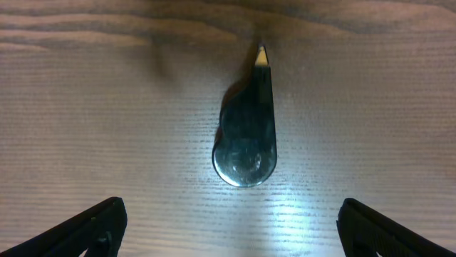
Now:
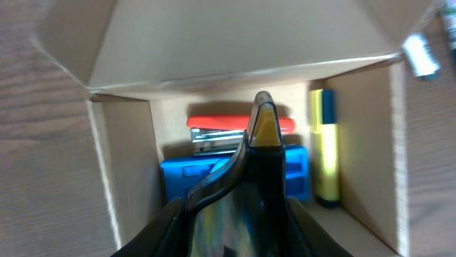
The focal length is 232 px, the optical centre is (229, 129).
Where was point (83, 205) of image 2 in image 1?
[363, 141]
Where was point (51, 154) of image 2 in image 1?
[354, 58]
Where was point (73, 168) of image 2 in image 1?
[375, 86]
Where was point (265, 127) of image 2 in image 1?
moved
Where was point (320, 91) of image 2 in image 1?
out of view
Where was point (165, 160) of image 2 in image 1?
out of view
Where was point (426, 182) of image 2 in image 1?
out of view
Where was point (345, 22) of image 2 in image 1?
out of view
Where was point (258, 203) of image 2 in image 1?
moved
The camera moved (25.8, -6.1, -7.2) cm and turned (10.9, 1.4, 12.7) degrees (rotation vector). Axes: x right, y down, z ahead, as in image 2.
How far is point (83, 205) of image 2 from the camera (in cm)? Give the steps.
Match in image 1: (363, 141)
Lens distortion: small
Without the rotation = (363, 141) rotated by (-10.9, -1.4, -12.7) degrees = (362, 156)
Disparity in x = 362 - 83 = 279 px
Pixels from centre = 362 - 229 = 133 px
Depth = (focal length · move right - pixels from centre · move ahead) / disparity = (232 · 25.8 - 133 · (-7.2)) / 279 = (5985.6 - (-957.6)) / 279 = 6943.2 / 279 = 24.9 cm
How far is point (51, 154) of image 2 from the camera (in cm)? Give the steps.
Match in image 1: (354, 58)
Lens distortion: small
Without the rotation = (354, 58) rotated by (-10.9, -1.4, -12.7) degrees = (328, 81)
Disparity in x = 328 - 51 = 277 px
Pixels from centre = 328 - 229 = 99 px
Depth = (focal length · move right - pixels from centre · move ahead) / disparity = (232 · 25.8 - 99 · (-7.2)) / 277 = (5985.6 - (-712.8)) / 277 = 6698.4 / 277 = 24.2 cm
